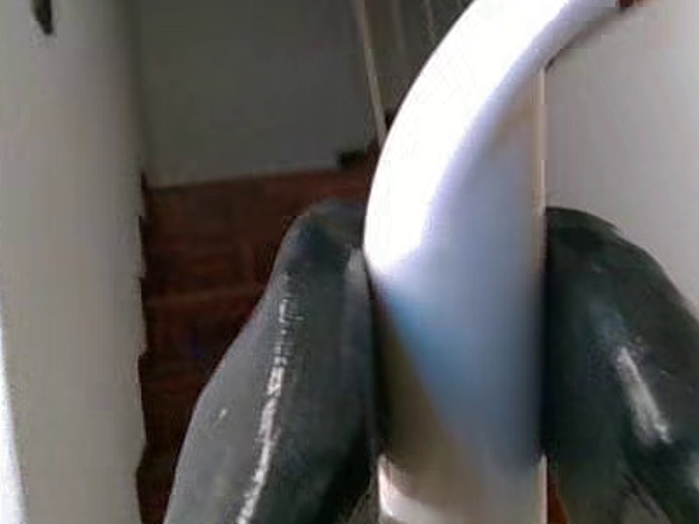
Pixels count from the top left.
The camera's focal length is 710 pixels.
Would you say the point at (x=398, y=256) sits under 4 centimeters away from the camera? no
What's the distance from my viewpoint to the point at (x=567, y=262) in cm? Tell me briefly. 7.1 centimeters.
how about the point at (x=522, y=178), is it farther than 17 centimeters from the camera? no
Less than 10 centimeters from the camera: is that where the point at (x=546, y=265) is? yes
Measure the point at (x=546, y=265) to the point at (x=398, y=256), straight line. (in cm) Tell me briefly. Best guess: 1.6 centimeters.
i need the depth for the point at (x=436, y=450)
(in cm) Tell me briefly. Roughly 8.0 centimeters from the viewpoint.
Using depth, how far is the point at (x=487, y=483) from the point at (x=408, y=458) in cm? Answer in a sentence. My estimate is 1.0 centimeters.
